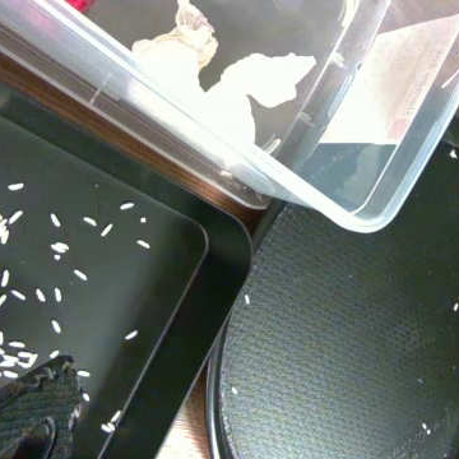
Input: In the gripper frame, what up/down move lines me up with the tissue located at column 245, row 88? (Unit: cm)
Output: It's 4.3 cm up.
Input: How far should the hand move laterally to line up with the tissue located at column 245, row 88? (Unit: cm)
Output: That's 2.0 cm to the left.
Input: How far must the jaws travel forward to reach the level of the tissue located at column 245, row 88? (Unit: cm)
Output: That'd be 16.0 cm.
